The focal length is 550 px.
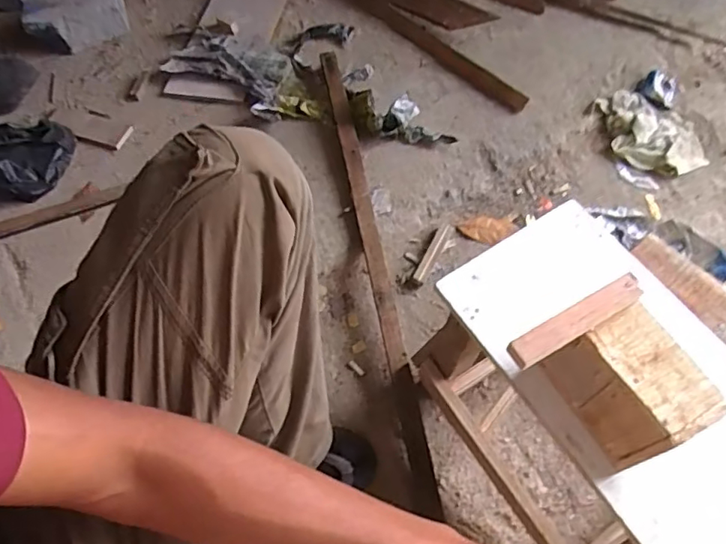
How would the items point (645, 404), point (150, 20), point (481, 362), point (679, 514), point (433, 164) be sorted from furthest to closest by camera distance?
point (150, 20) > point (433, 164) > point (481, 362) > point (679, 514) > point (645, 404)

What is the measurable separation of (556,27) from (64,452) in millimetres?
1301

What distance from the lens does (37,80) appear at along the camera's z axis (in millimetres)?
1139

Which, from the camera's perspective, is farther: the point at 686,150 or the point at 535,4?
the point at 535,4

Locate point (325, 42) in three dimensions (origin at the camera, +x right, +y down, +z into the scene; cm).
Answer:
(-8.5, -51.9, 123.6)

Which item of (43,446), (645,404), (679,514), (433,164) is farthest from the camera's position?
(433,164)

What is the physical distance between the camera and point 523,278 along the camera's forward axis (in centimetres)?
65.4

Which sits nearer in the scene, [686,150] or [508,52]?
[686,150]

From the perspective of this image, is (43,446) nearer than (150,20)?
Yes

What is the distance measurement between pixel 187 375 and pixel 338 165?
2.240 feet

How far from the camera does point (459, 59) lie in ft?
3.897

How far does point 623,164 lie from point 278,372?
34.53 inches

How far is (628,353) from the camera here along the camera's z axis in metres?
0.476

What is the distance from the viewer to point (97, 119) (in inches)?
43.32

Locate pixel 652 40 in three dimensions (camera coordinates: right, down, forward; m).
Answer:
(0.631, -0.505, 1.195)

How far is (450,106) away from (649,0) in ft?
2.027

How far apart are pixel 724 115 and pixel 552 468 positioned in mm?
858

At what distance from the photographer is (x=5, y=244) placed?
0.959 metres

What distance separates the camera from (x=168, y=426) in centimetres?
34.9

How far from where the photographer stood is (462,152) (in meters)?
1.058

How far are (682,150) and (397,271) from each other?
62.5 cm

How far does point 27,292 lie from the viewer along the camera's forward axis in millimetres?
910

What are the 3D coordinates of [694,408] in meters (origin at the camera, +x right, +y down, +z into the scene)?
(0.273, 0.112, 0.451)
